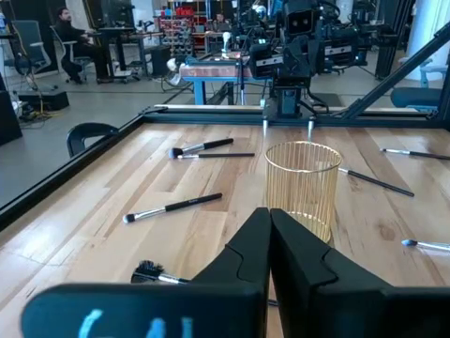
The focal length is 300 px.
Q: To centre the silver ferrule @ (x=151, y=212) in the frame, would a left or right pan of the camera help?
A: left
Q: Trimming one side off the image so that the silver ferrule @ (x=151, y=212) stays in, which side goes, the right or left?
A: right
